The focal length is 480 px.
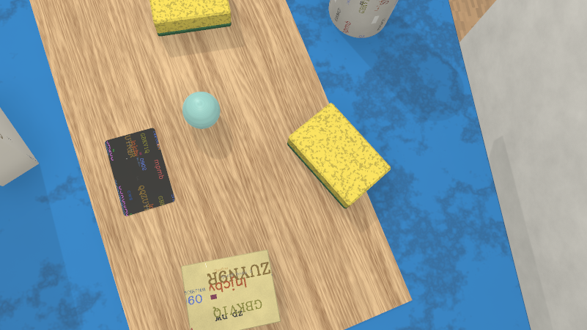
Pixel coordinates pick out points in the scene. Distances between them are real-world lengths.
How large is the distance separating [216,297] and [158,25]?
0.299 metres

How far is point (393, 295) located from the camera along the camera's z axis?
506 millimetres

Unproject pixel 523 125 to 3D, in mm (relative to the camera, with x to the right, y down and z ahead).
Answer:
(390, -68, 805)

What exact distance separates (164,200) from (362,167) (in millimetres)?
213

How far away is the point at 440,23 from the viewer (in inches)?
23.53

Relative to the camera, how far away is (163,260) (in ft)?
1.612

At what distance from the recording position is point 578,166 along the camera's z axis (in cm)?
68.9

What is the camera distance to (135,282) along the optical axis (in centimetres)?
48.3

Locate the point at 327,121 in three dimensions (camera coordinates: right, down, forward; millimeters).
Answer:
(38, -47, 520)

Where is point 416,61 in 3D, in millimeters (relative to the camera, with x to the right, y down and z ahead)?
(150, -125, 581)

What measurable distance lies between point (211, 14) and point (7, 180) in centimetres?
27.4

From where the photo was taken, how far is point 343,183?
50.4 centimetres

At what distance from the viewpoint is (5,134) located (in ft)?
1.490

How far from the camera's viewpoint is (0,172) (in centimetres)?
47.0

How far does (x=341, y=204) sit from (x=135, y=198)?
22.0 cm

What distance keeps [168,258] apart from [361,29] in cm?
33.5

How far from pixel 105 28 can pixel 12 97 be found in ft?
0.406

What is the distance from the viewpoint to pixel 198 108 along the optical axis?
1.624ft
